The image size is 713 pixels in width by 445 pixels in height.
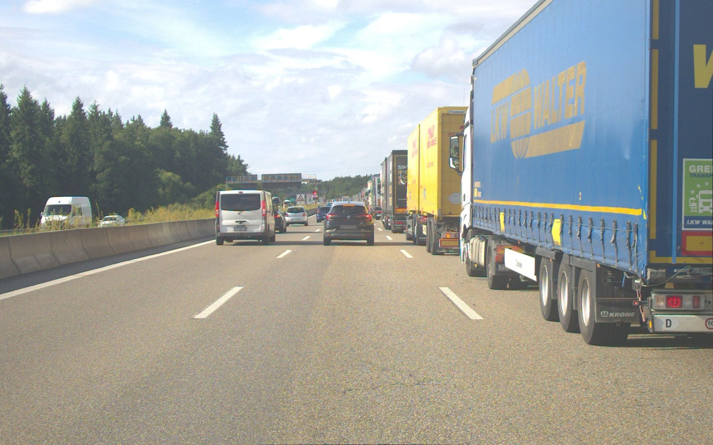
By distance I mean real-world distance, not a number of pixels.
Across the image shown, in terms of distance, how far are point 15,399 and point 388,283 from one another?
555 inches

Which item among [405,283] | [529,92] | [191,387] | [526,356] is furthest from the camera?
[405,283]

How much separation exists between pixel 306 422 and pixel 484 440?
1282 mm

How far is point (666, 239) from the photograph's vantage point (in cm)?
1028

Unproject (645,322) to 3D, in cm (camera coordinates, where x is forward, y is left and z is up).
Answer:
(1257, -288, -103)

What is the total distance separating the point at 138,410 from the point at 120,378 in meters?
1.70

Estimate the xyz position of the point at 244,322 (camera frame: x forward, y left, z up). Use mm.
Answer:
(15958, 1377, -1305)

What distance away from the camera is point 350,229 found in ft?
142

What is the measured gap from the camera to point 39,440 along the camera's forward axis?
26.5ft

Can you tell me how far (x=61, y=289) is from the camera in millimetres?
22323

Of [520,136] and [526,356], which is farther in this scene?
[520,136]

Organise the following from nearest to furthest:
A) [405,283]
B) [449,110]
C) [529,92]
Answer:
1. [529,92]
2. [405,283]
3. [449,110]

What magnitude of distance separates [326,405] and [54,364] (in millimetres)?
3607

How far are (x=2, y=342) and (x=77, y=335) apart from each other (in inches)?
40.2

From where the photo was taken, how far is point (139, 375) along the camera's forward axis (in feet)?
36.8

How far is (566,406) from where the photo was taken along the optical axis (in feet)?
31.0

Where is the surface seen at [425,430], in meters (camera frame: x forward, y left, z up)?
(8.52, -0.47, -1.42)

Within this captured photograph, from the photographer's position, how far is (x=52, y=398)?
32.7 ft

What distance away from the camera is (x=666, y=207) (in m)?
10.3

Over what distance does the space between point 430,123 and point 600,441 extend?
34.2m

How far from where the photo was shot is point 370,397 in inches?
391

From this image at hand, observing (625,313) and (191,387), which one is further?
(625,313)

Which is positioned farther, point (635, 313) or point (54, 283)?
point (54, 283)
